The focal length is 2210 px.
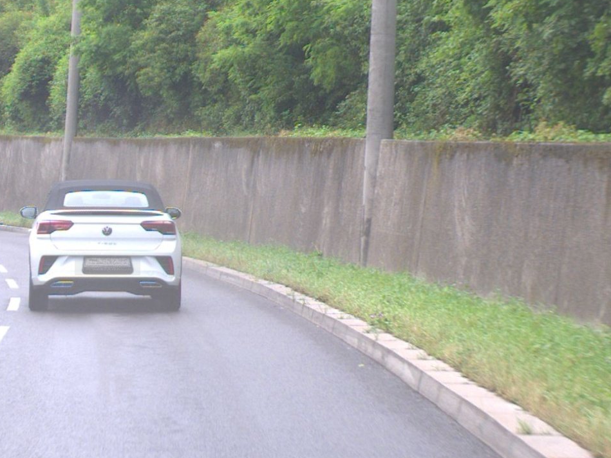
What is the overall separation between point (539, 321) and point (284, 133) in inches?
1055

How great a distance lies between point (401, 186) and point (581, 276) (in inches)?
432

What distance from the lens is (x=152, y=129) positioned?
63229 millimetres

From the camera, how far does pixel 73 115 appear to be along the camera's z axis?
72.2 metres

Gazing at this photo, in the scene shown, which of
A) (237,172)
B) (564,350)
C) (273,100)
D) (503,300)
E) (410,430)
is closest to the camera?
(410,430)

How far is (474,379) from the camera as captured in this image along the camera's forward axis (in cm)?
1508

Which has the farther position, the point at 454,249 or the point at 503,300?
the point at 454,249

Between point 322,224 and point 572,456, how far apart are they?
82.5 feet

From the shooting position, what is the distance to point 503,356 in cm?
1511

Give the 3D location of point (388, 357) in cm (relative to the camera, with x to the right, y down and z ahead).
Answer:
(70, 108, 1867)

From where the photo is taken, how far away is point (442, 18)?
33538 millimetres

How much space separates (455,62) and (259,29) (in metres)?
13.2

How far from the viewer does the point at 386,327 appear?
2007 cm

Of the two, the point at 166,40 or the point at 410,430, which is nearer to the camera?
the point at 410,430

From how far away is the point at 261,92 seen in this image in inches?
1980

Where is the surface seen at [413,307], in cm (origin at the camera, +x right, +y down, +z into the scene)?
(100, 72, 2058)

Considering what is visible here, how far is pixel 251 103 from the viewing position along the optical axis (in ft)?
174

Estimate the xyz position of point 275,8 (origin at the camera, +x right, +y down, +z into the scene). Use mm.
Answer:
(-637, -4607, 46295)

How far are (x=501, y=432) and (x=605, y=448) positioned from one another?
70.5 inches

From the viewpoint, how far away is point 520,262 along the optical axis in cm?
2107

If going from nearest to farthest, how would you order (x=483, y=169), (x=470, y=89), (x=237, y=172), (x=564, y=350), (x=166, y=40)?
(x=564, y=350)
(x=483, y=169)
(x=470, y=89)
(x=237, y=172)
(x=166, y=40)

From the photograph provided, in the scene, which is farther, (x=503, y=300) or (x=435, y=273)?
(x=435, y=273)

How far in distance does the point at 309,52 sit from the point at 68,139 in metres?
22.2
